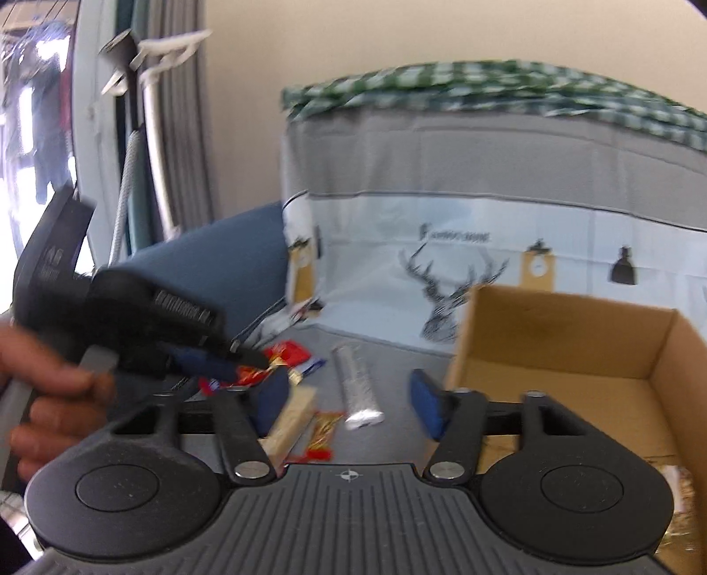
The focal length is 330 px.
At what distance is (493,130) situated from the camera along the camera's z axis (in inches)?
19.38

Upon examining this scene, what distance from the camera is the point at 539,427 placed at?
67mm

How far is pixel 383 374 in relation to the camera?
0.42 m

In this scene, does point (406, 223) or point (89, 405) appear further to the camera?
point (406, 223)

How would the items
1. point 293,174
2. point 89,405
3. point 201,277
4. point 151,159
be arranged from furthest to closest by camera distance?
point 151,159, point 293,174, point 201,277, point 89,405

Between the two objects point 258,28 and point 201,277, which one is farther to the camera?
point 258,28

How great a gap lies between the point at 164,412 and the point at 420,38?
2.799 feet

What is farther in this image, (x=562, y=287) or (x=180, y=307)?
(x=562, y=287)

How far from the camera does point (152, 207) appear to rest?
0.74 meters

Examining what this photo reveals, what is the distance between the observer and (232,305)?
44.6cm

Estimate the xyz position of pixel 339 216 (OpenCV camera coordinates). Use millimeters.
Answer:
(-21, -155, 623)

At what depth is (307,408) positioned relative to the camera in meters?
0.34

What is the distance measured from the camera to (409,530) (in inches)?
1.65

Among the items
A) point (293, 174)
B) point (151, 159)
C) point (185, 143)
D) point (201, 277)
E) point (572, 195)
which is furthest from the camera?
point (185, 143)

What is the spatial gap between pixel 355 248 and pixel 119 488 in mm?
595

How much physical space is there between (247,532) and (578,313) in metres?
0.38

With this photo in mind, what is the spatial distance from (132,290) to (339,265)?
0.50 meters

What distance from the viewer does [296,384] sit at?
0.38 m

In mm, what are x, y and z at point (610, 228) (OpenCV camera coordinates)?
(445, -117, 429)

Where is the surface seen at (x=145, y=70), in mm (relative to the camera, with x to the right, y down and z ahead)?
(-473, -524, 518)

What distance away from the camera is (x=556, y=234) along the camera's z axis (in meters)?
0.48

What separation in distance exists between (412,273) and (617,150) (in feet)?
1.52

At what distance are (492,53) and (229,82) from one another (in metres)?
0.74
